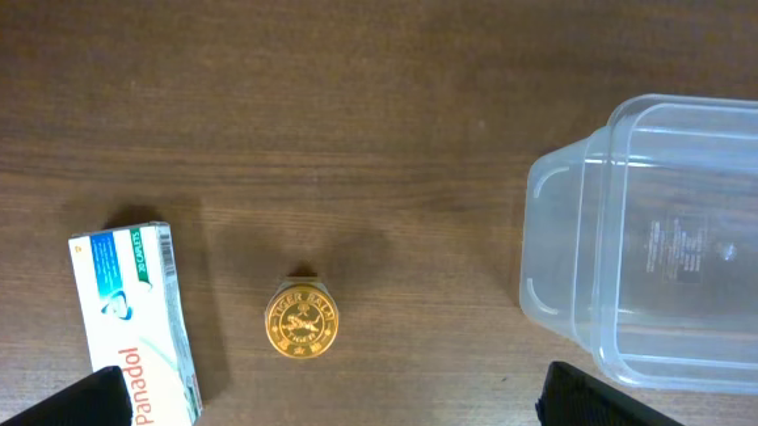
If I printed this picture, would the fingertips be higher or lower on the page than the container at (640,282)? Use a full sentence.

The fingertips are lower in the picture.

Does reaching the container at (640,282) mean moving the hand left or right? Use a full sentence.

The side of the gripper that the container at (640,282) is on is the right.

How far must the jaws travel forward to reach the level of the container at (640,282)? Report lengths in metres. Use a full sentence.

To be level with the container at (640,282), the gripper must still advance 0.180m.

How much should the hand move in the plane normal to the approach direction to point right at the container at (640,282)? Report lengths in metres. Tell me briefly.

Move the gripper 0.210m to the right and 0.086m down.

